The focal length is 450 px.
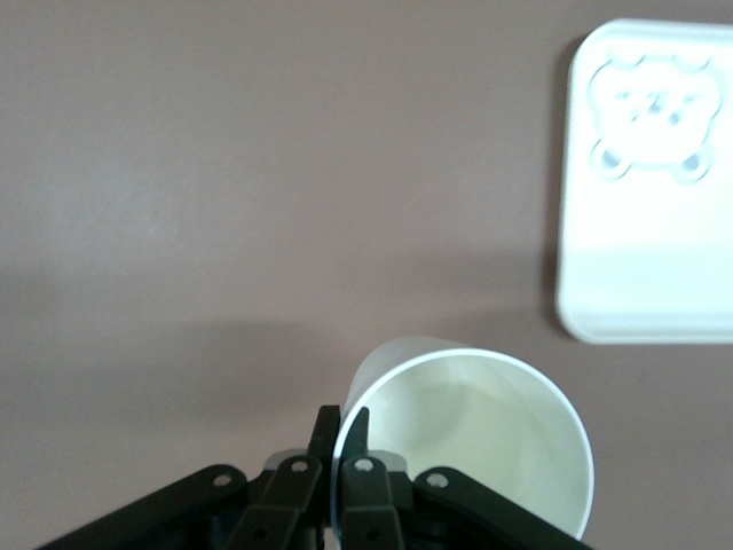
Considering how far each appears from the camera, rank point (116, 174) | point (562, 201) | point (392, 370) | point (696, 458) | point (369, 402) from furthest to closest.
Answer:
1. point (696, 458)
2. point (562, 201)
3. point (116, 174)
4. point (369, 402)
5. point (392, 370)

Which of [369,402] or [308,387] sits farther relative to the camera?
[308,387]

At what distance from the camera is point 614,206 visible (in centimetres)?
32.0

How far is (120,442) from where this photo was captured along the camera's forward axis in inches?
12.21

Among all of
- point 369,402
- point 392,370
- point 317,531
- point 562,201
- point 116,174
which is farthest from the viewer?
point 562,201

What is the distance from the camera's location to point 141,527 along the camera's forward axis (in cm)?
9.5

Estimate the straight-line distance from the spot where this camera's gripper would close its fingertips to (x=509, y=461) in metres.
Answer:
0.073

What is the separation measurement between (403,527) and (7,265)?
12.53 inches

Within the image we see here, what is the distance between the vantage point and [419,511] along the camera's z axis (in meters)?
0.107

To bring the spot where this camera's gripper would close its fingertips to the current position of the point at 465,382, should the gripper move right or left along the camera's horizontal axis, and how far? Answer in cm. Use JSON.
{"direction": "right", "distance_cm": 5.4}

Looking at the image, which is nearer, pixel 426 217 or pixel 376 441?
pixel 376 441

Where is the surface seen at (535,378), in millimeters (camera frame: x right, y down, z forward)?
(62, 37, 166)

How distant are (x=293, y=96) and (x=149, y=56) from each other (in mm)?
96

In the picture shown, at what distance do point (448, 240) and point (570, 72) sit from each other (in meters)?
0.144

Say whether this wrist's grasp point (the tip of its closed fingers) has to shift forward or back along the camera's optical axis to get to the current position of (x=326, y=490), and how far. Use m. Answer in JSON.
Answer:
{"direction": "back", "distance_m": 0.036}

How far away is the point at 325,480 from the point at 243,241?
0.209m

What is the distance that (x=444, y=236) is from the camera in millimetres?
315

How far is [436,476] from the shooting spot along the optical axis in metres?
0.113

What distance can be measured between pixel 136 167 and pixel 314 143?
0.119 m

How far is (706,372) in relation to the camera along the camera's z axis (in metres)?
0.342

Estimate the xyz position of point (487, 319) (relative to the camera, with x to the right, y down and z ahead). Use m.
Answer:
(0.085, 0.028, 0.323)

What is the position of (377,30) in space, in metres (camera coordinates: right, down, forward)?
(0.005, -0.168, 0.298)

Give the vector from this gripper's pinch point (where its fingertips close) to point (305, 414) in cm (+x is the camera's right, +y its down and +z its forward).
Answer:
(-3.6, 3.4, 15.4)

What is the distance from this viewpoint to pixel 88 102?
0.287m

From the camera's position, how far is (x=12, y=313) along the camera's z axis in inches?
11.65

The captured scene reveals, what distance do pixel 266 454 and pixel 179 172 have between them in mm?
206

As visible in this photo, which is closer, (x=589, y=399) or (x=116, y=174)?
(x=116, y=174)
